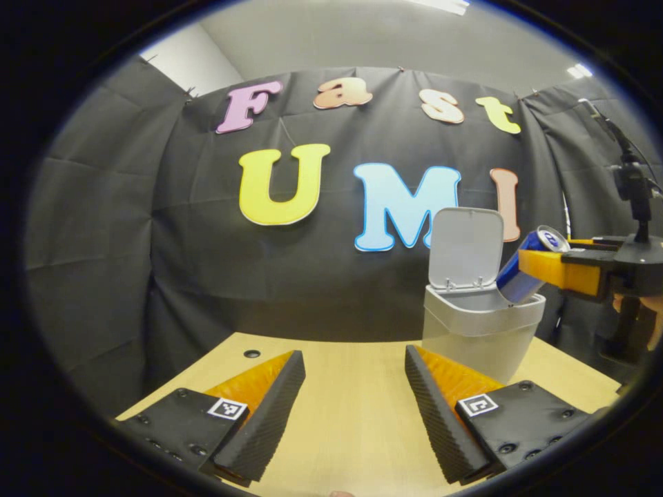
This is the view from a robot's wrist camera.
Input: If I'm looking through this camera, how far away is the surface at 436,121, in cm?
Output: approximately 67 cm
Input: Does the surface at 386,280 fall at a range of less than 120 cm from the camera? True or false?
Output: true
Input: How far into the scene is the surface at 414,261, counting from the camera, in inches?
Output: approximately 28 in
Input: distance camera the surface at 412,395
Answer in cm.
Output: approximately 40 cm
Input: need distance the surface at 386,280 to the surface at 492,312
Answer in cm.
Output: approximately 46 cm
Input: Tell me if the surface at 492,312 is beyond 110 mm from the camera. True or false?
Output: true
